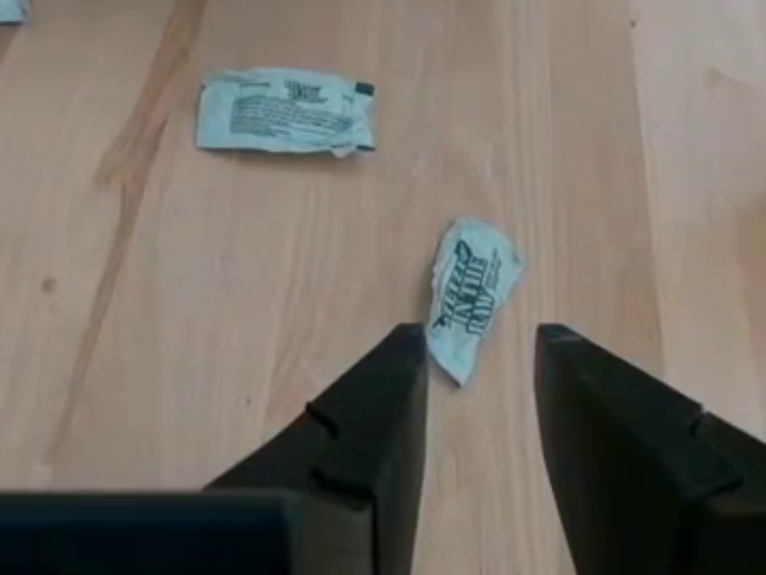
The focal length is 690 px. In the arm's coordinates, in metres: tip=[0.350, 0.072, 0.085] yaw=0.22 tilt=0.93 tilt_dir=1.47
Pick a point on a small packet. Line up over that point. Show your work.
Small packet: pixel (469, 291)
Where the gripper would land: (317, 460)
Error right in the picture ≈ 0.046 m
Error up in the picture ≈ 0.056 m
Picture right, in the arm's axes = (cos(yaw), sin(yaw)) = (cos(0.22), sin(0.22)) = (0.976, 0.218)
Picture up, in the arm's axes = (-sin(yaw), cos(yaw)) = (-0.218, 0.976)
Move = error right * picture right + error up * picture up = 0.046 * (0.976, 0.218) + 0.056 * (-0.218, 0.976) = (0.033, 0.065) m
New position = tip + move = (0.350, 0.072) + (0.033, 0.065) = (0.383, 0.137) m
Distance to move = sqrt(0.033^2 + 0.065^2) = 0.073 m
Lined up before the move (within 0.02 m)? 0.073 >= 0.02, so no
